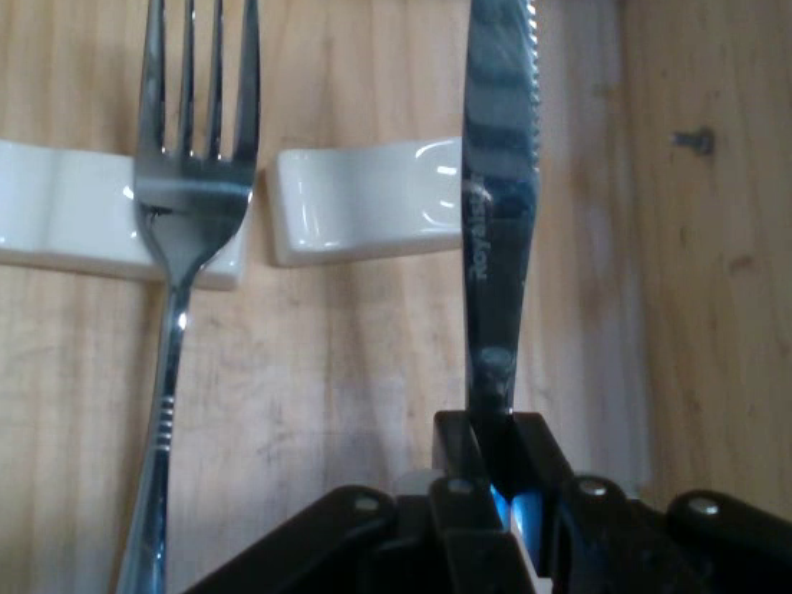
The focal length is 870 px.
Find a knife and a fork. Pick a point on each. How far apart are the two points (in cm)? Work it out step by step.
Knife: pixel (500, 220), depth: about 16.7 cm
Fork: pixel (192, 191), depth: about 24.0 cm
Gap in the image plane: about 7.3 cm
Depth gap = 24.0 - 16.7 = 7.3 cm
Distance = sqrt(gap in the image plane^2 + depth gap^2) = sqrt(7.3^2 + 7.3^2) = 10.3 cm
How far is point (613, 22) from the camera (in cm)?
29.8
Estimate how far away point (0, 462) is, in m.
0.243
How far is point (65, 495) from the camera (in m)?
0.243
